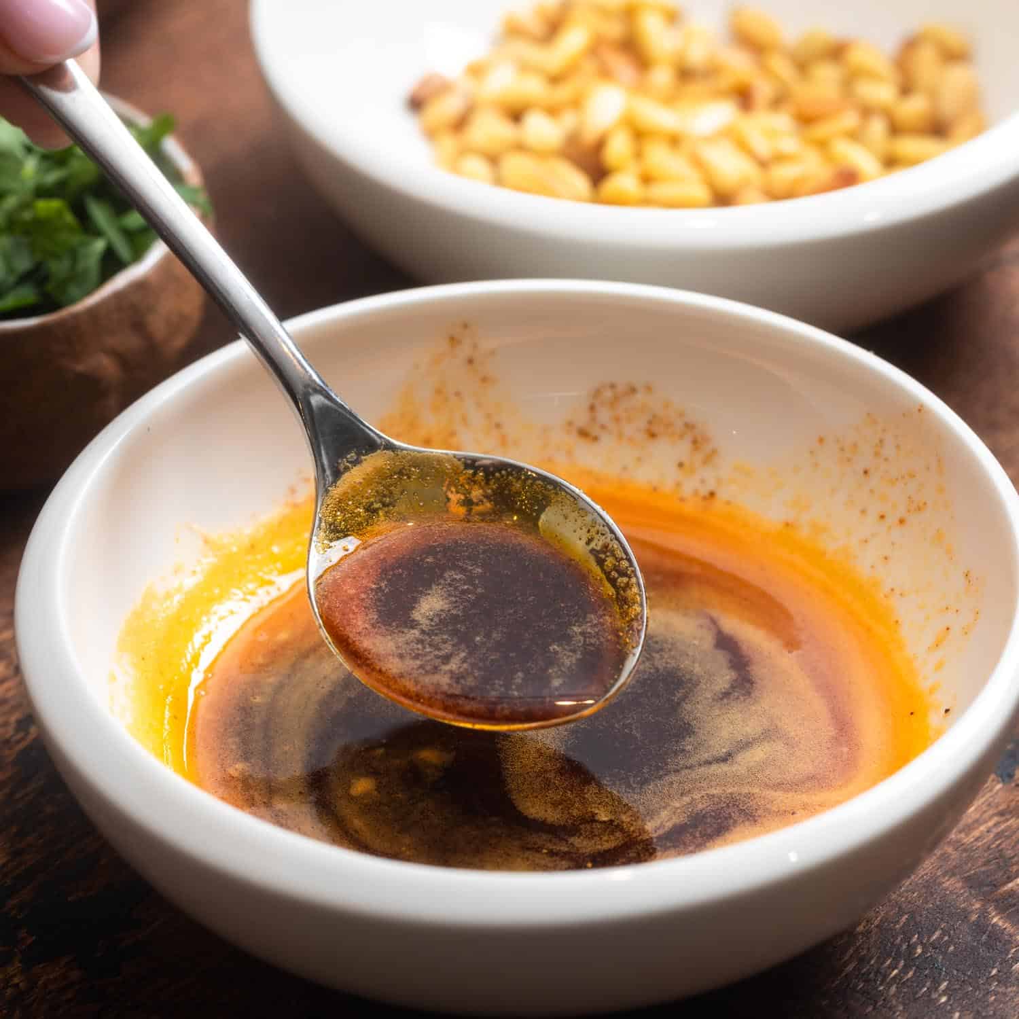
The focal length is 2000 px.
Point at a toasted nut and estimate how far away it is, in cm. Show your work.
Location: (543, 176)
Edge pixels: (497, 164), (592, 187)
Span in pixels = √((592 - 497)² + (187 - 164)²) = 98 px
True span ≈ 1.3 cm
Distance = focal length · true span / span in pixels = 2000 · 1.3 / 98 = 26.5 cm
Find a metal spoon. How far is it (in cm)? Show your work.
Location: (342, 427)
Edge pixels: (22, 81), (628, 676)
Span in pixels = √((628 - 22)² + (676 - 81)²) = 849 px
True span ≈ 8.7 cm
Distance = focal length · true span / span in pixels = 2000 · 8.7 / 849 = 20.5 cm
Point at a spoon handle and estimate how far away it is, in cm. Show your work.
Location: (189, 244)
Edge pixels: (49, 69), (370, 442)
Span in pixels = √((370 - 49)² + (442 - 69)²) = 492 px
True span ≈ 5.0 cm
Distance = focal length · true span / span in pixels = 2000 · 5.0 / 492 = 20.3 cm
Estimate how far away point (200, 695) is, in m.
0.207
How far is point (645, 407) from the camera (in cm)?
22.2
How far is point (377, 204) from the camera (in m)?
0.244
